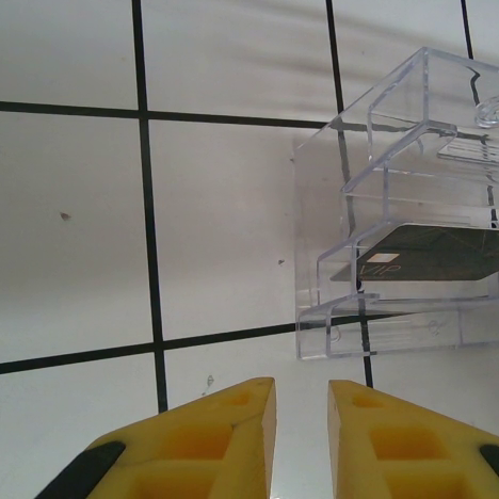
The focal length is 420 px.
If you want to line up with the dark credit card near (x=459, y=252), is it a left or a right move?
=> Should be right.
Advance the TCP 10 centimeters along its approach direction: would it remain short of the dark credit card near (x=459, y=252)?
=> no
